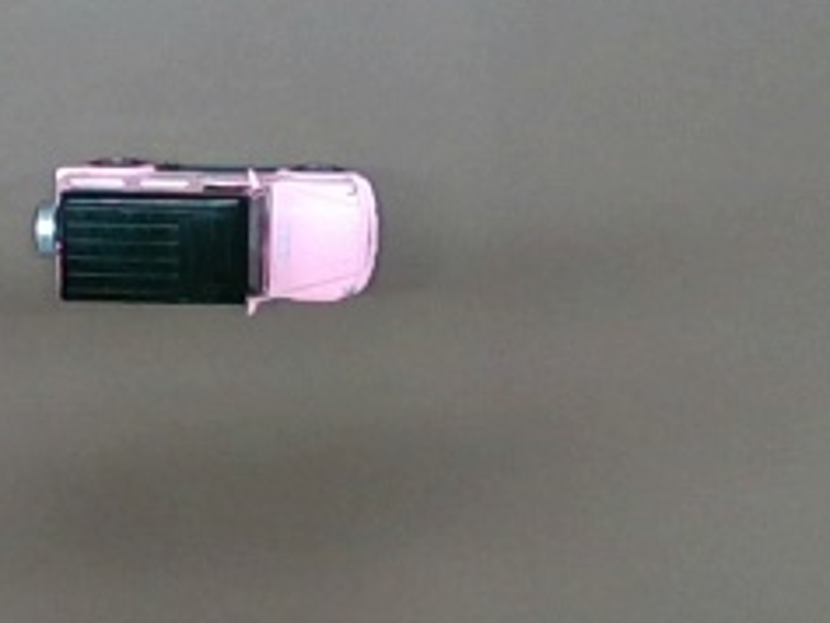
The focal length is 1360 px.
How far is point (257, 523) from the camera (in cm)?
58.0
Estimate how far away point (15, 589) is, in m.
0.587
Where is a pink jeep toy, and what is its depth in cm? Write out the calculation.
Location: (131, 229)
Opposite edges: (204, 301), (208, 168)
Size in pixels = √((208 - 204)² + (301 - 168)²) = 133 px
True size ≈ 5.0 cm
Distance = focal length × true size / size in pixels = 1360 × 5.0 / 133 = 51.1 cm
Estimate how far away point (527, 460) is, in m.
0.572
